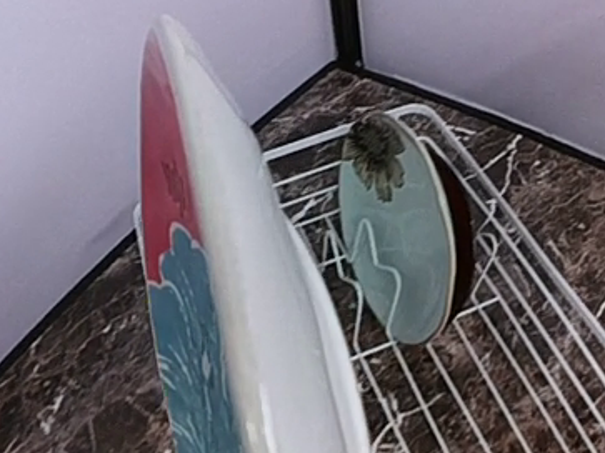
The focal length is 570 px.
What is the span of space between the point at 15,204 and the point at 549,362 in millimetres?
552

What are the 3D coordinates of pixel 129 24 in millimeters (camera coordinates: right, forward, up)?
(-187, 574, 219)

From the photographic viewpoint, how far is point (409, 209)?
0.43m

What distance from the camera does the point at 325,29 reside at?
2.739 ft

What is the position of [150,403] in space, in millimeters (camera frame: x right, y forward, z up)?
(-147, 516, -167)

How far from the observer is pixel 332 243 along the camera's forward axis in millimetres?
605

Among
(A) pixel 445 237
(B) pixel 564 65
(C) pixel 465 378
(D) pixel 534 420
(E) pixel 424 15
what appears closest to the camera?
(A) pixel 445 237

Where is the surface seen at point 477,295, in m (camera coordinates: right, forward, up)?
(0.171, 0.538, -0.066)

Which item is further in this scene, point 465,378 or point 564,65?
point 564,65

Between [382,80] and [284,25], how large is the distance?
16.3 cm

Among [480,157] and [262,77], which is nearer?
[480,157]

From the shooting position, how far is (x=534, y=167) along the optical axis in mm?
641

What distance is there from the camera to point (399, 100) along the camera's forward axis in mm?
756

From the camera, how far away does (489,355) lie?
0.49 metres

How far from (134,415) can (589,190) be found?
549mm

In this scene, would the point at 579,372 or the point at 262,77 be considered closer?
the point at 579,372

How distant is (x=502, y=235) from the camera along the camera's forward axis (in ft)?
1.89

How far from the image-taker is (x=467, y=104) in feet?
2.65

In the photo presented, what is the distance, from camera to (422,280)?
43.6cm

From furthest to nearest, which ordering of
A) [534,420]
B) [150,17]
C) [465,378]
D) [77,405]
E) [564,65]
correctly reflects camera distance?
1. [564,65]
2. [150,17]
3. [77,405]
4. [465,378]
5. [534,420]

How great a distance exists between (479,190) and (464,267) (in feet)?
0.73

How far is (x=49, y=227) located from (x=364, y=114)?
0.42 metres

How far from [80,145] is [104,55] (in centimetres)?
10.0
